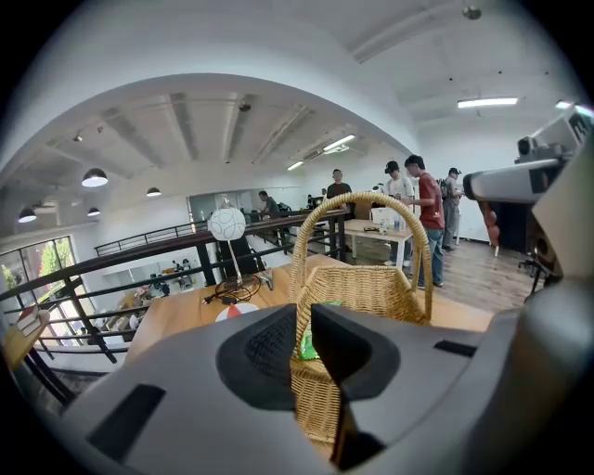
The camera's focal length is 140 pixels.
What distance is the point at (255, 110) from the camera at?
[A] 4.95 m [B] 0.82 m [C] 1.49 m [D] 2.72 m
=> D
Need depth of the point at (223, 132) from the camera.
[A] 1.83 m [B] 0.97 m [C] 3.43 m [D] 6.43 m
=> C
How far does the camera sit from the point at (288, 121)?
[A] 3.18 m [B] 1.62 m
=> A
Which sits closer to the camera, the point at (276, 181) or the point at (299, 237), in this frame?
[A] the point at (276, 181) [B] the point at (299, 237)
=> B
